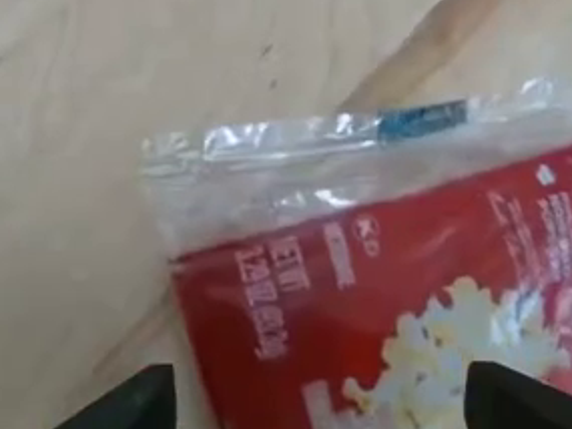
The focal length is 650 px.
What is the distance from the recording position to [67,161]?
10.8 cm

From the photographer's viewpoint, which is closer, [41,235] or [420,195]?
[41,235]

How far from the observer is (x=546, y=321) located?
0.144 metres

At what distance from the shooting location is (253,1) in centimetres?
12.2

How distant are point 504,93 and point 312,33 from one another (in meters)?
0.045

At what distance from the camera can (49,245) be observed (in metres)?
0.107

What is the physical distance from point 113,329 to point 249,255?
0.028 m

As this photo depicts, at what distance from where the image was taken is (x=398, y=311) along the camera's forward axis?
12.9 cm

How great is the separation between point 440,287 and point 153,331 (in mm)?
59

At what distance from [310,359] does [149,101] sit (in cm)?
5.6

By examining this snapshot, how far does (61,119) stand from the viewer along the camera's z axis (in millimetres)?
108

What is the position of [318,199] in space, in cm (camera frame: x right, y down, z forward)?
(0.6, -0.3, 12.4)

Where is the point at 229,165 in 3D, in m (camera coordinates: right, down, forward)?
(-0.010, -0.009, 0.119)

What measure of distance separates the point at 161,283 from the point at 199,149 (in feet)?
0.082

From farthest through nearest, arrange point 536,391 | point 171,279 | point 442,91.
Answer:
point 442,91 → point 171,279 → point 536,391

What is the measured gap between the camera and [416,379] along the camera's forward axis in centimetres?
13.1

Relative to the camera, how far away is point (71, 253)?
10.8 centimetres

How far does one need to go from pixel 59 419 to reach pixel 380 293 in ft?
0.209

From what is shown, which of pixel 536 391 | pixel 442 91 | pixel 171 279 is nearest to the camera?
pixel 536 391

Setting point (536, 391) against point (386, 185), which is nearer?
point (536, 391)

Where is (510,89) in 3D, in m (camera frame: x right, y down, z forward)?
(0.048, -0.026, 0.143)

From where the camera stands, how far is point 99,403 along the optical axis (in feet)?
0.279
